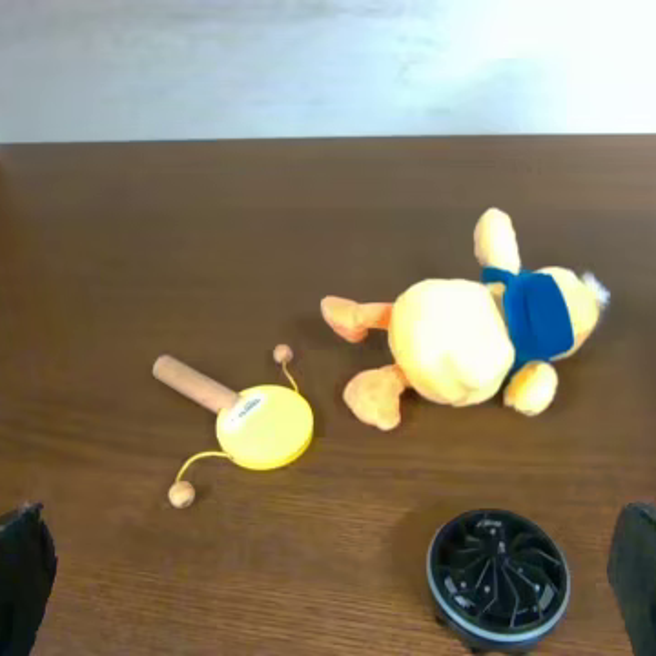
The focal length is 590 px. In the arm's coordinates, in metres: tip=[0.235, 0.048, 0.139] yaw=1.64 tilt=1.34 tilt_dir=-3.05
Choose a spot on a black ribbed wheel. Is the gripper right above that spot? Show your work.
Black ribbed wheel: at (498, 567)
Where the gripper would land: below the image
Error right in the image ≈ 0.049 m
Error up in the image ≈ 0.062 m
Image right, in the arm's axes = (cos(yaw), sin(yaw)) = (cos(1.64), sin(1.64)) = (-0.069, 0.998)
Image up, in the arm's axes = (-sin(yaw), cos(yaw)) = (-0.998, -0.069)
Move = error right * image right + error up * image up = 0.049 * (-0.069, 0.998) + 0.062 * (-0.998, -0.069) = (-0.065, 0.045) m
Target = tip + move = (0.235, 0.048) + (-0.065, 0.045) = (0.170, 0.093) m
Distance to move = sqrt((-0.065)^2 + 0.045^2) = 0.079 m
Lined up (within 0.02 m)? 0.079 >= 0.02, so no
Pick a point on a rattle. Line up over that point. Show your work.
Rattle: at (266, 412)
Where the gripper would land: below the image
Error right in the image ≈ -0.049 m
Error up in the image ≈ 0.159 m
Image right, in the arm's axes = (cos(yaw), sin(yaw)) = (cos(1.64), sin(1.64)) = (-0.069, 0.998)
Image up, in the arm's axes = (-sin(yaw), cos(yaw)) = (-0.998, -0.069)
Move = error right * image right + error up * image up = -0.049 * (-0.069, 0.998) + 0.159 * (-0.998, -0.069) = (-0.155, -0.060) m
Target = tip + move = (0.235, 0.048) + (-0.155, -0.060) = (0.080, -0.012) m
Distance to move = sqrt((-0.155)^2 + (-0.060)^2) = 0.166 m
Lined up before the move (within 0.02 m)? 0.166 >= 0.02, so no
